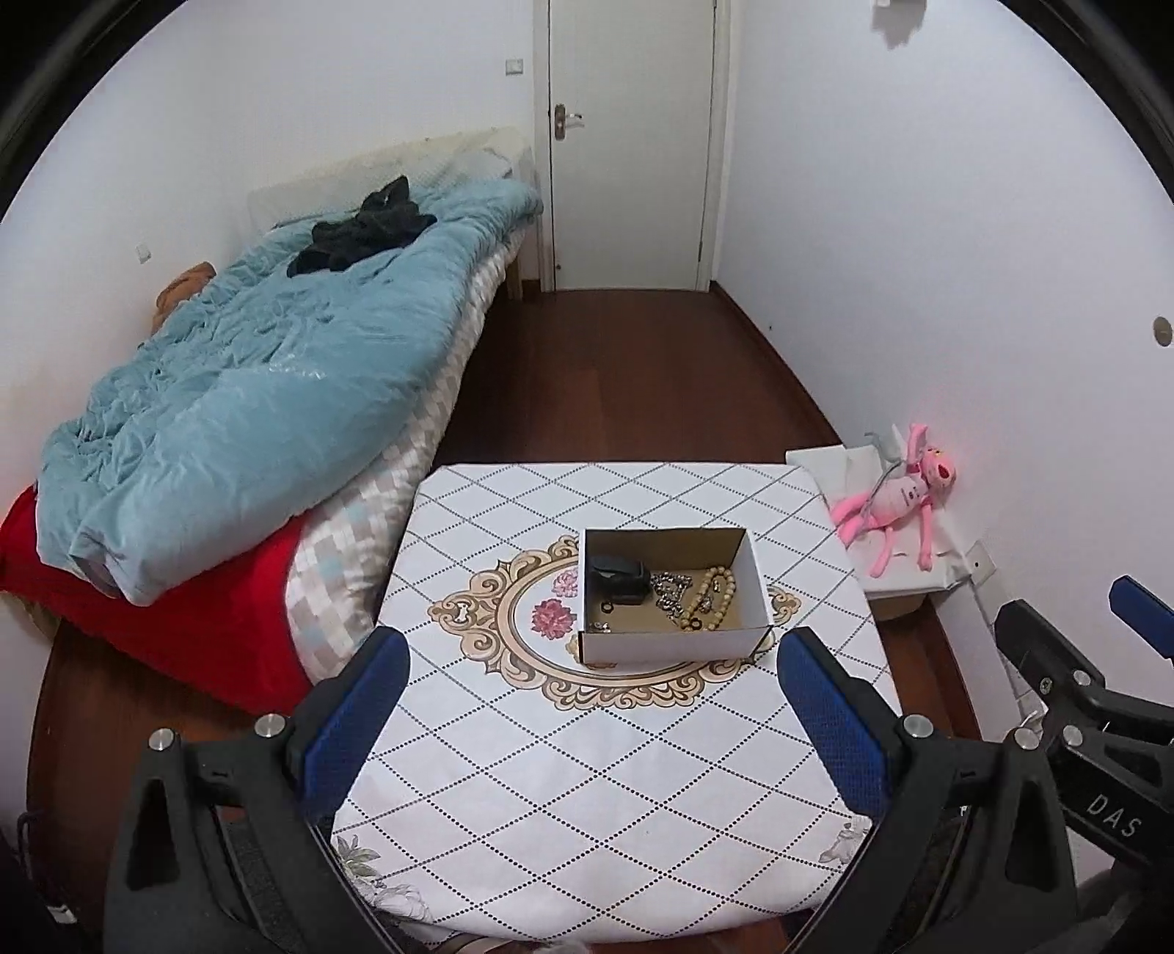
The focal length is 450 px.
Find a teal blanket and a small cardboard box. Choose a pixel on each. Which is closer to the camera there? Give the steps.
Teal blanket: pixel (275, 385), depth ≈ 48.3 cm
Small cardboard box: pixel (650, 637), depth ≈ 38.1 cm
Compare the depths: 38.1 < 48.3
Closer: small cardboard box
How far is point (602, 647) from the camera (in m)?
0.398
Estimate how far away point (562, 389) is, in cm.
156.5
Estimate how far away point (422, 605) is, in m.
0.468
